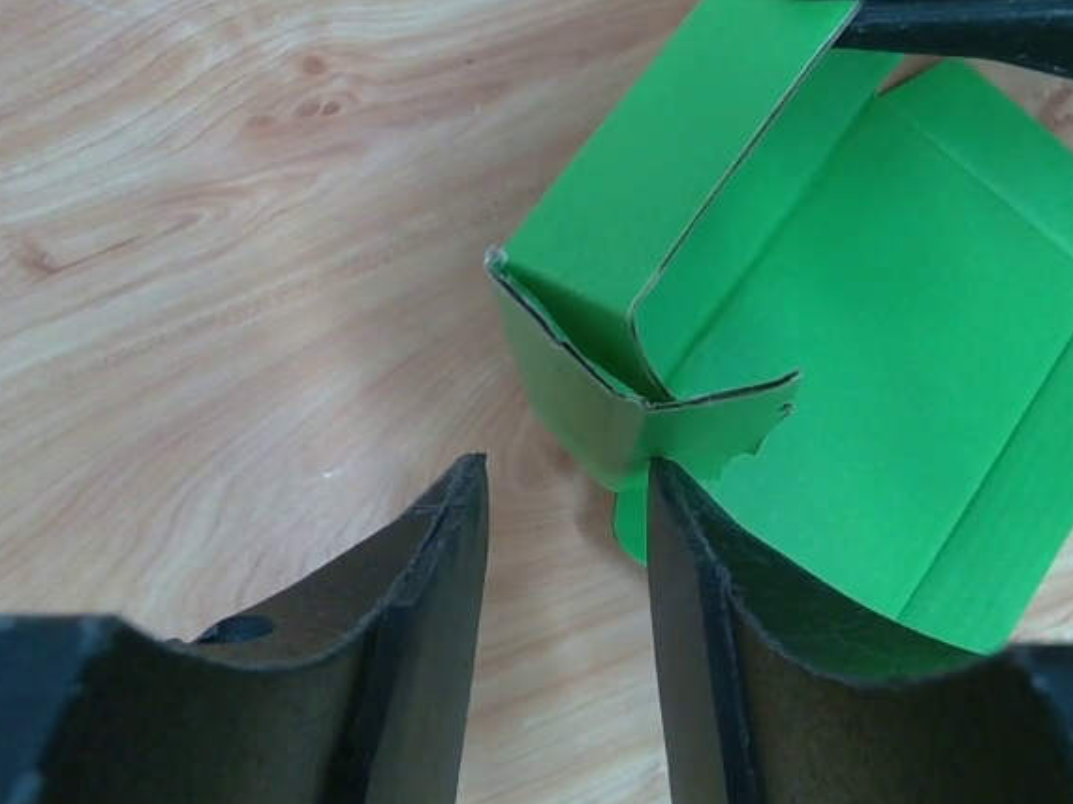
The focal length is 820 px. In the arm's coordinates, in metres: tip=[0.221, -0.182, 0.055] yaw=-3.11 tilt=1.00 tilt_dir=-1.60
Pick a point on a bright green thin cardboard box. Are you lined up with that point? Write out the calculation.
Bright green thin cardboard box: pixel (820, 316)
Spot straight below the gripper: (546, 473)
Error right in the picture ≈ 0.066 m
Error up in the picture ≈ 0.040 m
Picture right, in the arm's axes = (cos(yaw), sin(yaw)) = (cos(-3.11), sin(-3.11)) = (-1.000, -0.032)
Picture up, in the arm's axes = (-sin(yaw), cos(yaw)) = (0.032, -1.000)
Move = error right × picture right + error up × picture up = 0.066 × (-1.000, -0.032) + 0.040 × (0.032, -1.000) = (-0.065, -0.042) m
Goal = tip + move = (0.221, -0.182) + (-0.065, -0.042) = (0.156, -0.224) m
Length of the move = √((-0.065)² + (-0.042)²) = 0.077 m
Lined up (within 0.02 m)? 0.077 ≥ 0.02, so no
